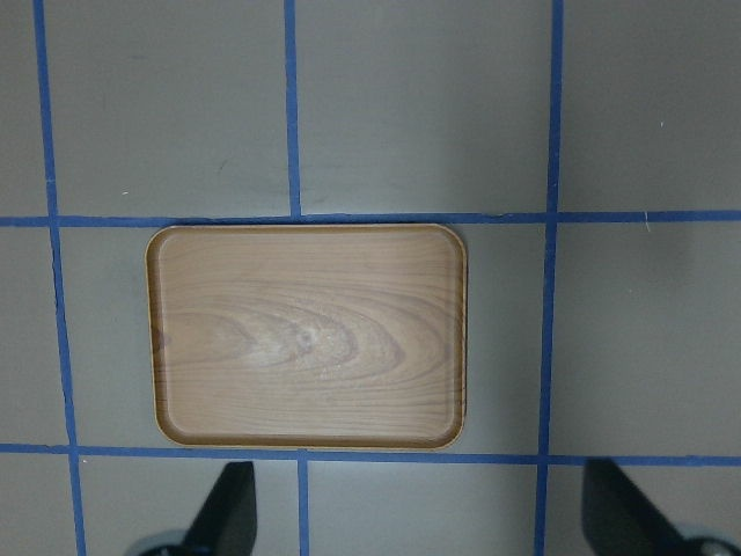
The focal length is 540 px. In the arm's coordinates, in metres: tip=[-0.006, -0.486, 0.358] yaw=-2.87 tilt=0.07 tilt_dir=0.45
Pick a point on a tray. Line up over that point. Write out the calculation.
Tray: at (313, 336)
Going straight down, the gripper lands at: (411, 294)
Error right in the picture ≈ -0.098 m
Error up in the picture ≈ -0.042 m
Picture right, in the arm's axes = (cos(yaw), sin(yaw)) = (cos(-2.87), sin(-2.87)) = (-0.963, -0.268)
Picture up, in the arm's axes = (-sin(yaw), cos(yaw)) = (0.268, -0.963)
Move = error right × picture right + error up × picture up = -0.098 × (-0.963, -0.268) + (-0.042) × (0.268, -0.963) = (0.083, 0.067) m
New position = tip + move = (-0.006, -0.486) + (0.083, 0.067) = (0.077, -0.419) m
Distance to move = √(0.083² + 0.067²) = 0.107 m
Lined up before the move (within 0.02 m)? 0.107 ≥ 0.02, so no
